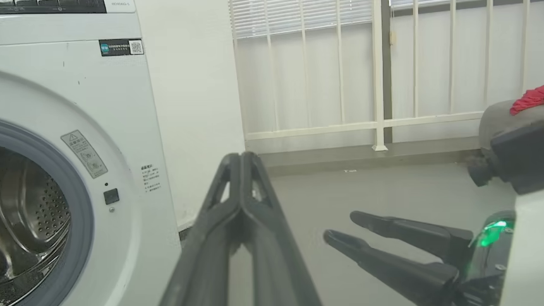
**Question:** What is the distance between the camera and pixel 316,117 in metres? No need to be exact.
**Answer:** 1.8 m

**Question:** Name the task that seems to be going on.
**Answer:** robot doing laundry

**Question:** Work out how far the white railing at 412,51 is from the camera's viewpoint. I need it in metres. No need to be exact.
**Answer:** 1.6 m

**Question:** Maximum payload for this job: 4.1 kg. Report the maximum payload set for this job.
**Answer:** 4.1 kg

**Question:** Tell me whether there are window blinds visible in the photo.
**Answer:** yes

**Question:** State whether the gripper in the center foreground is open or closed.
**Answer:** closed

